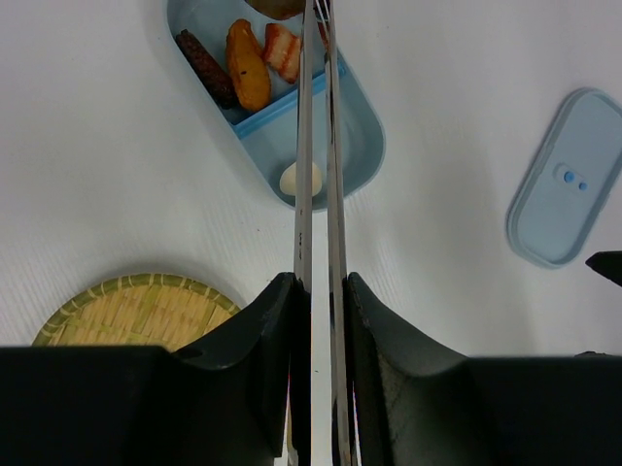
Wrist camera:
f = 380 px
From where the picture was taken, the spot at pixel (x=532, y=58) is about 14.4in away.
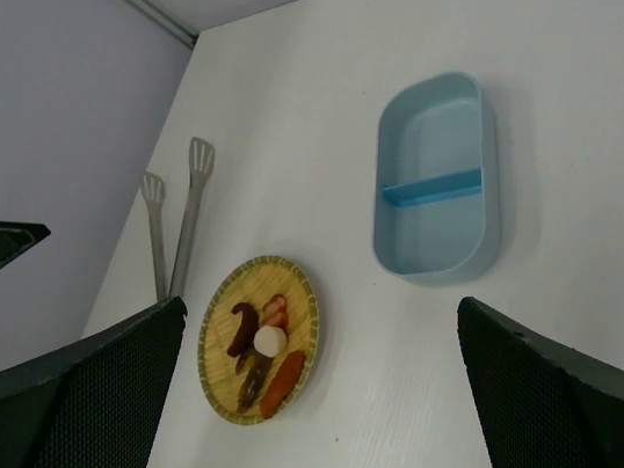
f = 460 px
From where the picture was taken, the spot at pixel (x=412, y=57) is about 19.7in away.
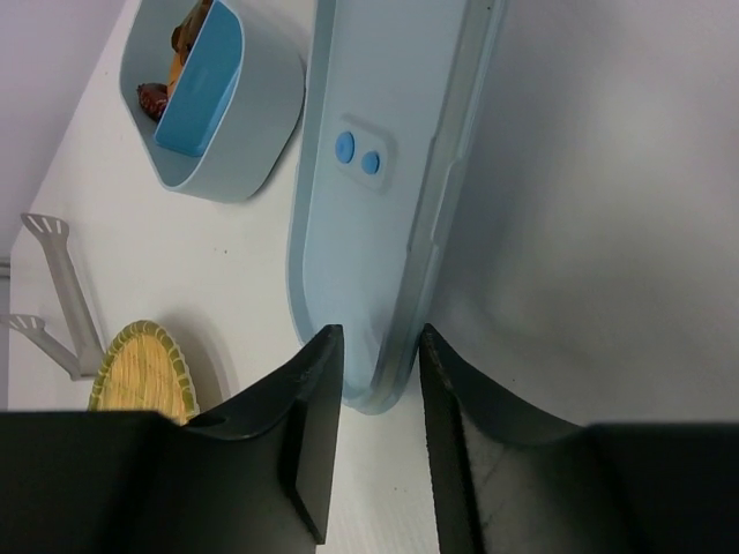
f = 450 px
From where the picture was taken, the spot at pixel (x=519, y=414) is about 3.0in away.
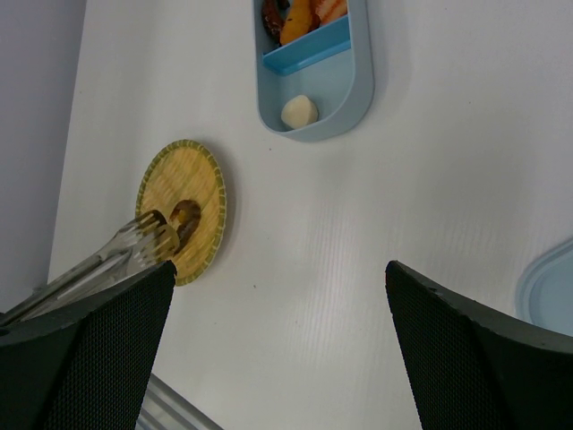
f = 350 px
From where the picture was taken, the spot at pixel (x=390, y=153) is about 11.4in away.
